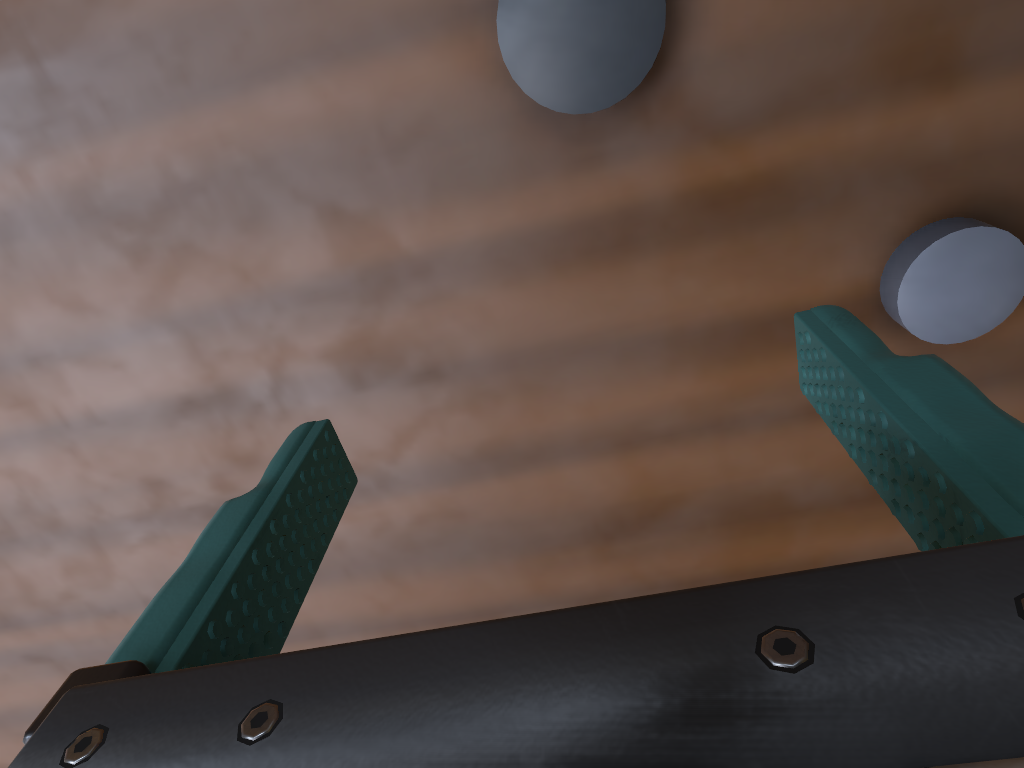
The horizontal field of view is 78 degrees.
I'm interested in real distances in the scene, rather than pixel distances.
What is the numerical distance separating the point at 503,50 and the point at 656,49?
48 mm

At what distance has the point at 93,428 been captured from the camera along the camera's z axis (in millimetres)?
293

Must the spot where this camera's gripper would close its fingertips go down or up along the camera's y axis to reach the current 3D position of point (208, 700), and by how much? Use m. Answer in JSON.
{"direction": "down", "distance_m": 0.029}

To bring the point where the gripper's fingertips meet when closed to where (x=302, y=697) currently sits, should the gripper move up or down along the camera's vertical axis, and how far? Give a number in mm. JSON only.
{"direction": "down", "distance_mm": 27}

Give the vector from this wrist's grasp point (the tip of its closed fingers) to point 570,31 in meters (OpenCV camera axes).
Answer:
(0.007, -0.112, 0.040)

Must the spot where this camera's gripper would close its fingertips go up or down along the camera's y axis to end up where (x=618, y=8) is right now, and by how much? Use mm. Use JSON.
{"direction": "up", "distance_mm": 117}

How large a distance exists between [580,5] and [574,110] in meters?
0.029

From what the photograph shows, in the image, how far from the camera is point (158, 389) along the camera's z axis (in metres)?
0.281

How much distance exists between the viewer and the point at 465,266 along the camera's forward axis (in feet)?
0.811

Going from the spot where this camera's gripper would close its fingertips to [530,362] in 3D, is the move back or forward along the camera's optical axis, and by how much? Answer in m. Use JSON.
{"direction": "forward", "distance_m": 0.113}

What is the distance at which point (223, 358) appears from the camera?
272mm

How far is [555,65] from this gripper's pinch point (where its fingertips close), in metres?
0.113

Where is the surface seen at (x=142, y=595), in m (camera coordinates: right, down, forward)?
(-0.201, 0.115, 0.343)

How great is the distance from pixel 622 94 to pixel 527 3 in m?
0.040

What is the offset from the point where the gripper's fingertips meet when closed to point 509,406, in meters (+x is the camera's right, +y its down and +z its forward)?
(-0.012, 0.005, 0.123)

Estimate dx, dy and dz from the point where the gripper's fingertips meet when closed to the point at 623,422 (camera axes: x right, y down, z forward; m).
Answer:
(0.038, 0.012, 0.123)

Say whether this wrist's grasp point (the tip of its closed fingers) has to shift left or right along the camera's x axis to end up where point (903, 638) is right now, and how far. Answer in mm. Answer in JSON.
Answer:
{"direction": "right", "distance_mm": 22}

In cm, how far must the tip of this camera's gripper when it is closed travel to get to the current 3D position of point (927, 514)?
7.9

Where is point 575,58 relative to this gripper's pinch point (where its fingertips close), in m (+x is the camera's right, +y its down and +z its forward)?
(0.009, -0.106, 0.044)

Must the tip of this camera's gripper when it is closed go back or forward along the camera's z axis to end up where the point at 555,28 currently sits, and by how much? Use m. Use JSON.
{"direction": "forward", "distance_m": 0.040}
